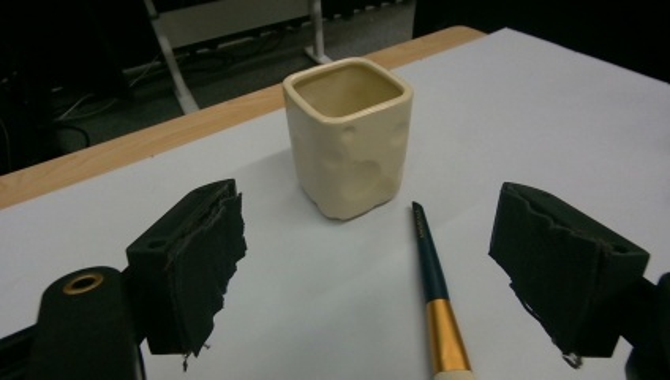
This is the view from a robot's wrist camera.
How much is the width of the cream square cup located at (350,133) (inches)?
3.7 inches

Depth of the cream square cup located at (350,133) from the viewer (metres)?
0.232 metres

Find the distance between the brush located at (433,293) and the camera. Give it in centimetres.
23.4 centimetres

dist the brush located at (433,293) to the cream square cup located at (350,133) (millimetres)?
123 millimetres

